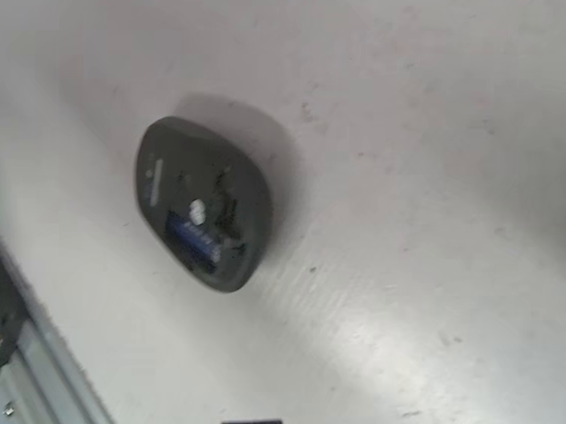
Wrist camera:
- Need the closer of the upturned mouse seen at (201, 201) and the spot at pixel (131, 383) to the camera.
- The upturned mouse seen at (201, 201)
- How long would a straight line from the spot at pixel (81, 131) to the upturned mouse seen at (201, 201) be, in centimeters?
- 13.0 cm
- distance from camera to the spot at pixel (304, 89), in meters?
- 0.213 m
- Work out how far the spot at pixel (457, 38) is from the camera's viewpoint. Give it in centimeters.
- 18.3 cm
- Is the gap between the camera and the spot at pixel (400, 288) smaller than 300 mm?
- Yes
